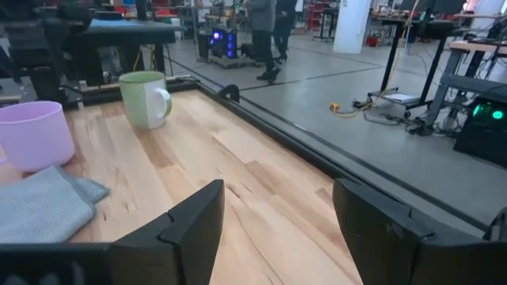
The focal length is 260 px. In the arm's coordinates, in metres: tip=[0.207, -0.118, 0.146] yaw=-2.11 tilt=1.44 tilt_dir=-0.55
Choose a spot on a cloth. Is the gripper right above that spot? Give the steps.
Cloth: pixel (48, 201)
Where the gripper would land: below the image
Gap right in the image ≈ -0.260 m
Gap up in the image ≈ 0.160 m
Image right, in the arm's axes = (cos(yaw), sin(yaw)) = (cos(-2.11), sin(-2.11)) = (-0.513, -0.858)
Image up, in the arm's axes = (-sin(yaw), cos(yaw)) = (0.858, -0.513)
Move = gap right × image right + gap up × image up = -0.260 × (-0.513, -0.858) + 0.160 × (0.858, -0.513) = (0.271, 0.141) m
Goal = tip + move = (0.207, -0.118) + (0.271, 0.141) = (0.478, 0.023) m
Length of the move = √(0.271² + 0.141²) = 0.305 m
Lined up (within 0.02 m)? 0.305 ≥ 0.02, so no
